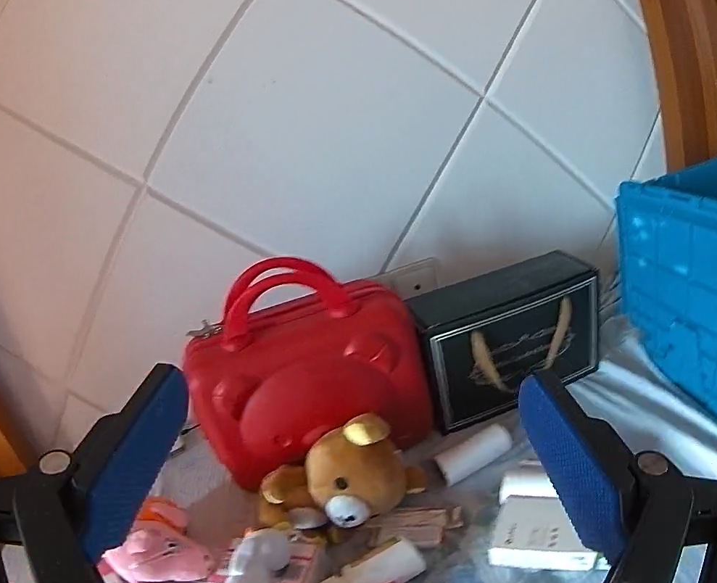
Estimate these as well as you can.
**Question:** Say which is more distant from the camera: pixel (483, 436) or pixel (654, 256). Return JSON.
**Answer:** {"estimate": "pixel (483, 436)"}

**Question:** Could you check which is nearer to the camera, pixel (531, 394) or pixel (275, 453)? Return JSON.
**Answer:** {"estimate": "pixel (531, 394)"}

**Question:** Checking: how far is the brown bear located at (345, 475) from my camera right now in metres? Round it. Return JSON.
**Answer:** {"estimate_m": 0.44}

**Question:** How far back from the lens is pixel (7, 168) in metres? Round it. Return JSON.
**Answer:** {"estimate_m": 0.55}

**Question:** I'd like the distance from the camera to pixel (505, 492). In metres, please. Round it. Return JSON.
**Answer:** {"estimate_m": 0.45}

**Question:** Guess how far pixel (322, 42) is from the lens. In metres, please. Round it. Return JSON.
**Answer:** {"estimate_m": 0.62}

